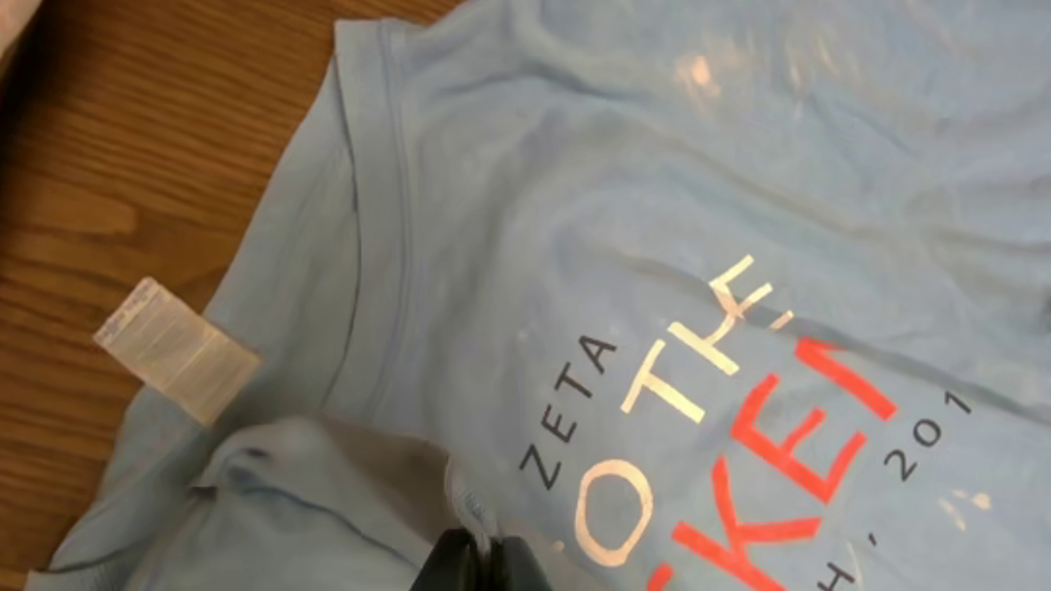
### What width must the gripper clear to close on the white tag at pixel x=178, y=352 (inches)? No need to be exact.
~1 inch

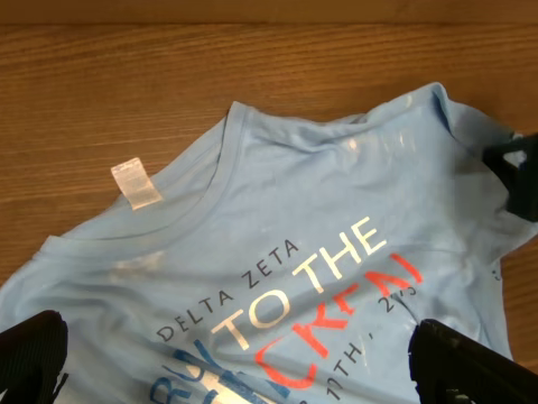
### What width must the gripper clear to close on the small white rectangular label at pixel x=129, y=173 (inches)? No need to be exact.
~1 inch

